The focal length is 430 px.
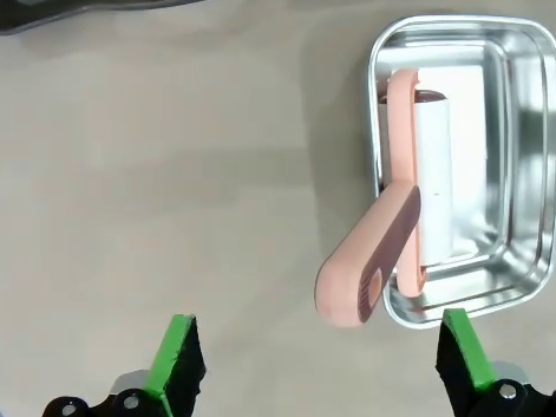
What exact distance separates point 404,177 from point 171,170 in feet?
0.477

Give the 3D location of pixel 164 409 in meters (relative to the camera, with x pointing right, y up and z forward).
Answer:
(-0.028, -0.048, 0.094)

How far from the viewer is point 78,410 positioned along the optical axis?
0.089 m

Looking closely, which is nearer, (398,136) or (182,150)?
(398,136)

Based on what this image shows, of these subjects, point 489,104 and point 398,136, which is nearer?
point 398,136

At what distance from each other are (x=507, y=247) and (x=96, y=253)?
30.0cm

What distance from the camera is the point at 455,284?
0.283m

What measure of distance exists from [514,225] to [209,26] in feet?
0.838

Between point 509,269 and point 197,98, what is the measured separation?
0.246 meters

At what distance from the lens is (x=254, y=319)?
0.308m

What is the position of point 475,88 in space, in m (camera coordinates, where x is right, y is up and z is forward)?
(0.135, 0.083, 0.266)

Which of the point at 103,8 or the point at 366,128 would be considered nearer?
the point at 103,8

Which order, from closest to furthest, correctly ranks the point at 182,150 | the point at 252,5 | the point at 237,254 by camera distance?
1. the point at 252,5
2. the point at 182,150
3. the point at 237,254

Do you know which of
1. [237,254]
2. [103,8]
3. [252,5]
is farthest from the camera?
[237,254]

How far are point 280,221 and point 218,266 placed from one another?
0.053 meters

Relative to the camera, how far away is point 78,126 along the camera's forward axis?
0.258m

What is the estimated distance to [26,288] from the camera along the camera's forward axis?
0.288 m

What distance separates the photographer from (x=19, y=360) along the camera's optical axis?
12.09 inches

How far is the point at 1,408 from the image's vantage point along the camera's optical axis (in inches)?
12.70

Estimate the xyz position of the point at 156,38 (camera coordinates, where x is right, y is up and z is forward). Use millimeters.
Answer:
(-77, 105, 245)

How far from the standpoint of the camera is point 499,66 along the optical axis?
0.257 meters

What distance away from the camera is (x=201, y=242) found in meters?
0.287

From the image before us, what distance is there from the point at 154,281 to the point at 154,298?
0.53 inches
